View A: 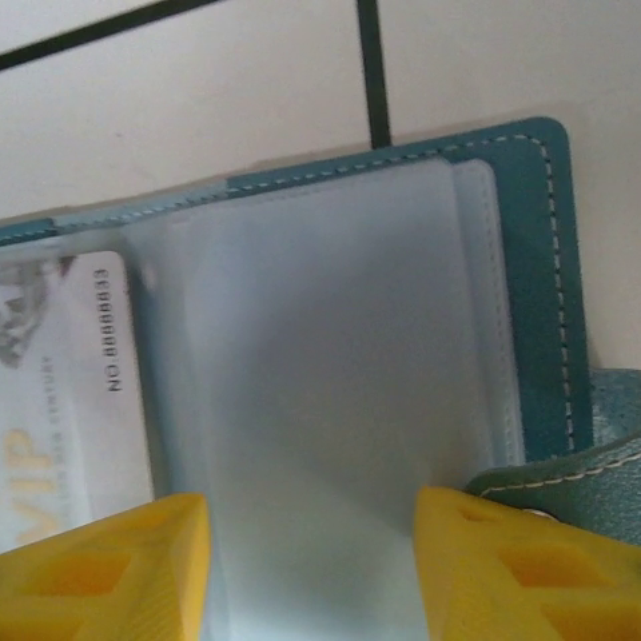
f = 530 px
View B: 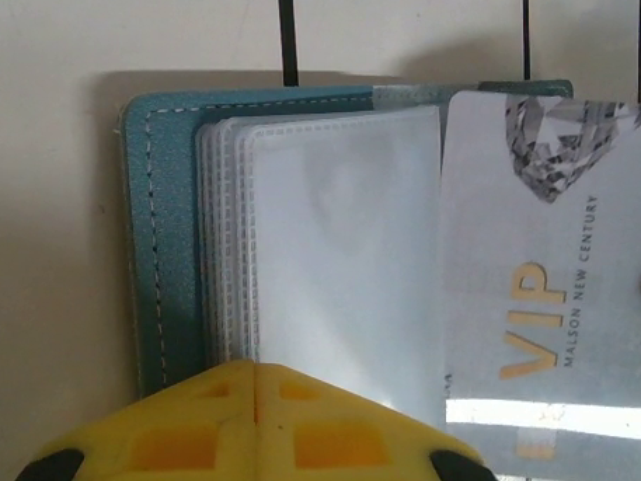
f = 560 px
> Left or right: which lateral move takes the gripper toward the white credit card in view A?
Left.
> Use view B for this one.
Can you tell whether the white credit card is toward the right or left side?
Right.
